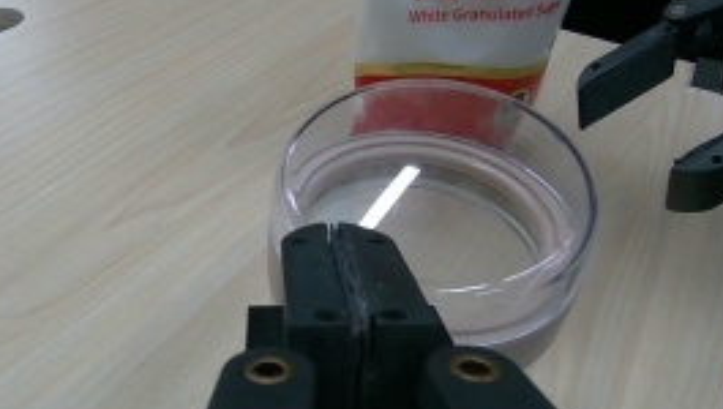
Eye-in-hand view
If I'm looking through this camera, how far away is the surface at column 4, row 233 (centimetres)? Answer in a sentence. The surface at column 4, row 233 appears at a camera distance of 25.7 cm.
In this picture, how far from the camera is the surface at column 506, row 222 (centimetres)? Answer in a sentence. The camera is separated from the surface at column 506, row 222 by 16.0 cm.
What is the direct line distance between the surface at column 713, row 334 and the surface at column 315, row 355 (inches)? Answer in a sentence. The vector from the surface at column 713, row 334 to the surface at column 315, row 355 has a length of 9.3 in.
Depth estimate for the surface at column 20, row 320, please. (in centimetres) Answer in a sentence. The camera is separated from the surface at column 20, row 320 by 22.1 cm.
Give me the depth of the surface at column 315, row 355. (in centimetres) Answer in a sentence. From the lens, the surface at column 315, row 355 is about 7.6 cm away.
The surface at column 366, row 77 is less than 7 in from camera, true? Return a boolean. False
